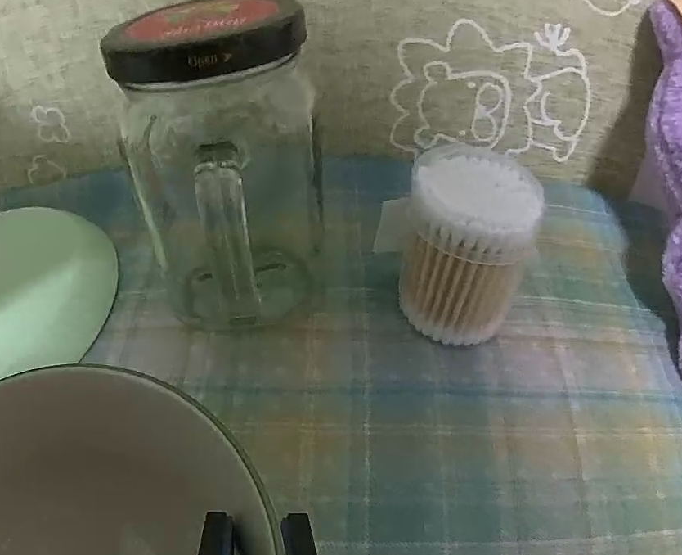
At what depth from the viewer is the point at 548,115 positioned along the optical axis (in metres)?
0.288

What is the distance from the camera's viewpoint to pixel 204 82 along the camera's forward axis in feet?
0.473

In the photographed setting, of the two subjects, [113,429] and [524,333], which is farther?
[524,333]

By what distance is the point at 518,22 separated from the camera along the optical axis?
248 millimetres

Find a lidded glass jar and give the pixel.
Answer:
(222, 167)

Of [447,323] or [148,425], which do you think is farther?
[447,323]

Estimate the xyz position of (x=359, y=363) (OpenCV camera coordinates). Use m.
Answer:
(0.008, 0.038, 0.220)

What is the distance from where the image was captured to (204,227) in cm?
17.2

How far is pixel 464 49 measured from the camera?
0.263 m

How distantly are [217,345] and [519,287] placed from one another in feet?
0.519

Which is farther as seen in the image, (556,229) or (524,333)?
(556,229)

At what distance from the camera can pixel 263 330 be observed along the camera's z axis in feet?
0.759

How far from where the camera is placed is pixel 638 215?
313mm

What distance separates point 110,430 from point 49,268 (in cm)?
15.3

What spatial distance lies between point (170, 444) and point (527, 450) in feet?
0.481

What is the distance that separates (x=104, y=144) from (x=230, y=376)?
0.628 ft

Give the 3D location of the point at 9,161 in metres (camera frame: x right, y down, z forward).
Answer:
(-0.225, -0.096, 0.297)

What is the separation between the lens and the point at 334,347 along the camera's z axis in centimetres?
22.7
